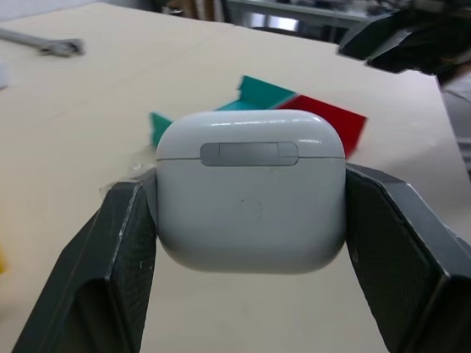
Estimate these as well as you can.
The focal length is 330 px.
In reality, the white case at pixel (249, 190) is 5.0 centimeters wide.
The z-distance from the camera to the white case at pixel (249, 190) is 8.7 centimeters.
